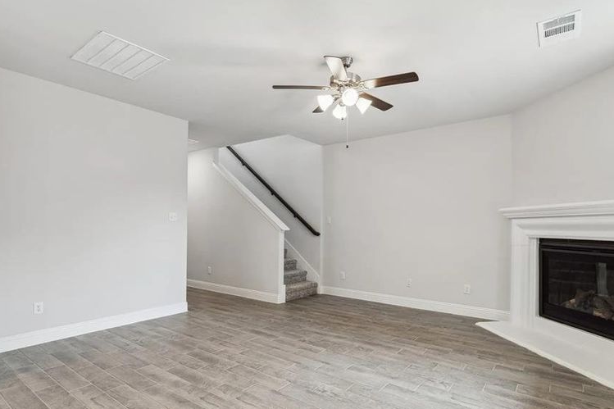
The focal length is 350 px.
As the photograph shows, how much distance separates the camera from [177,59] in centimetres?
309

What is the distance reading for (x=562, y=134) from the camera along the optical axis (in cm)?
371

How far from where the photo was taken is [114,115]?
13.7 ft

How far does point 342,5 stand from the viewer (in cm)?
231

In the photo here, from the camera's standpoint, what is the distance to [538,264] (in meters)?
3.95

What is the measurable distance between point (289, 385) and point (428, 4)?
284 centimetres

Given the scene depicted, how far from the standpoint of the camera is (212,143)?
615 centimetres

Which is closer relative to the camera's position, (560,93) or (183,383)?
(183,383)

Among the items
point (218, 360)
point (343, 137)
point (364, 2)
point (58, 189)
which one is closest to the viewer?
point (364, 2)

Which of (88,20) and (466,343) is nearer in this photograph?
(88,20)

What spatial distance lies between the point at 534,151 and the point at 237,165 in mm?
5451

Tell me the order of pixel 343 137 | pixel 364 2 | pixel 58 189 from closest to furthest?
pixel 364 2
pixel 58 189
pixel 343 137

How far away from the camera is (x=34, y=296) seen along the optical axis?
3437mm

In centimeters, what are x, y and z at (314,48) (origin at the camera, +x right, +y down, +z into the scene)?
(6, -124, 284)

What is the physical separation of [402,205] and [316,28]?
11.1ft

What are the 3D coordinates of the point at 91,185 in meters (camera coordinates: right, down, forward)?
(-2.43, -0.21, 3.94)

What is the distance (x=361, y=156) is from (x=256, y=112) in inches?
83.3

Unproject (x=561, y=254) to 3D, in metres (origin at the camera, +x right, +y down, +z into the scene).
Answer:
(2.74, 0.54, 3.70)

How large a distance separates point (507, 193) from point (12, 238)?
18.3 ft

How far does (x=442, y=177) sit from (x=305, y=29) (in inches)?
129

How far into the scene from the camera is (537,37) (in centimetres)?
265

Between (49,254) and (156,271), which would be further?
(156,271)

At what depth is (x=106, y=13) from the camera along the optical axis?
8.05 feet
